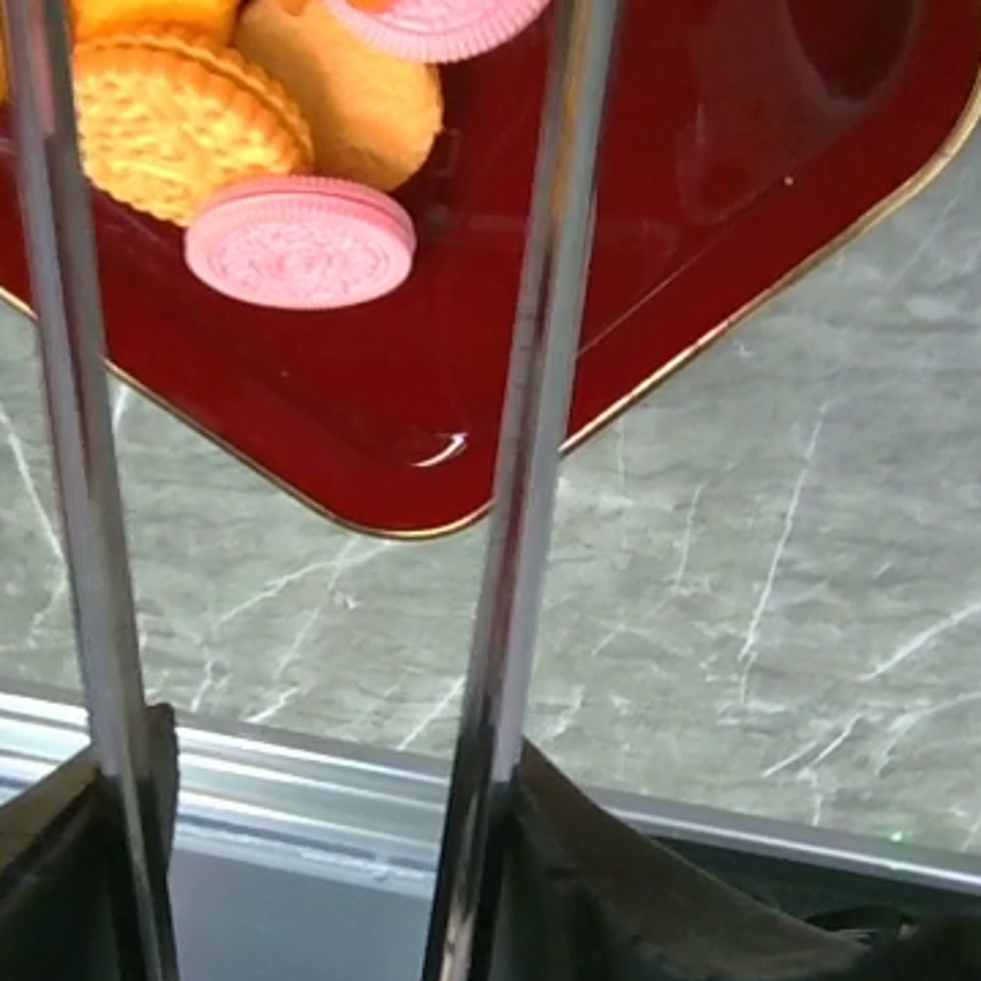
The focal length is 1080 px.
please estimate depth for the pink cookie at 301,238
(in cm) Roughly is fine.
Roughly 20 centimeters.
